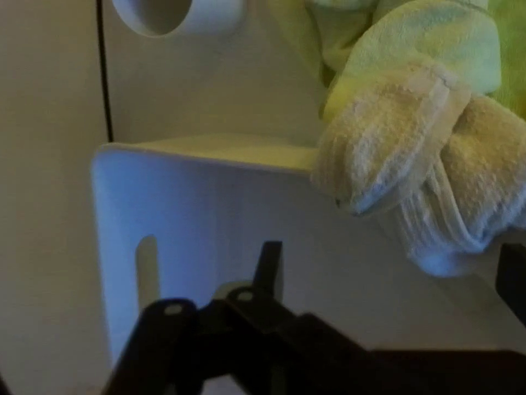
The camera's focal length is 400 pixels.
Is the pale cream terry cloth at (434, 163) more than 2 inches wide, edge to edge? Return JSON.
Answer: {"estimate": true}
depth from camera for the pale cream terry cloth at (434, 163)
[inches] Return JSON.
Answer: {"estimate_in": 8.9}
